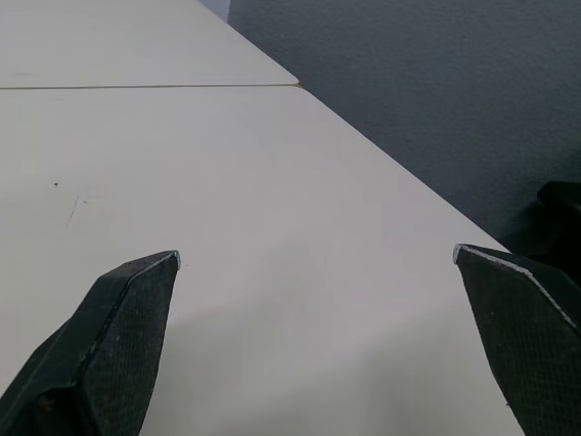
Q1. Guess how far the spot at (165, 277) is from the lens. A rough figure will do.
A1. 0.09 metres

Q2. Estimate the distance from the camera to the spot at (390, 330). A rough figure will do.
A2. 0.14 metres

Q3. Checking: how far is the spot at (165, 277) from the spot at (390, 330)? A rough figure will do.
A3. 0.09 metres

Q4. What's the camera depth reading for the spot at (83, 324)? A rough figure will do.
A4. 0.06 metres

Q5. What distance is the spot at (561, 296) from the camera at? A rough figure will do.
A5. 0.07 metres

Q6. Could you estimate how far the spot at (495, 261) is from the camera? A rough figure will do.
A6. 0.08 metres

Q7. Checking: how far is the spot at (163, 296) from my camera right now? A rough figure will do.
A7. 0.09 metres

